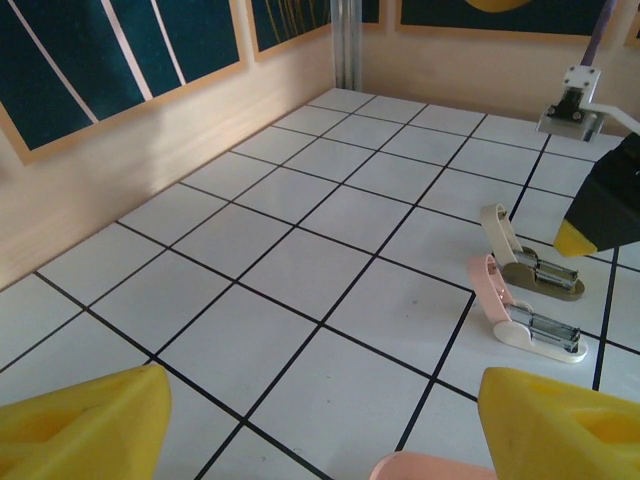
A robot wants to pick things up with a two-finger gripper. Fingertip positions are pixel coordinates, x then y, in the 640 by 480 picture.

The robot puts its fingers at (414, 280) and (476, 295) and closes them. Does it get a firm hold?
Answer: No

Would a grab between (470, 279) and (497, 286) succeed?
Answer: No

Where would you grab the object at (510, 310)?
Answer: [[515, 355], [530, 292]]

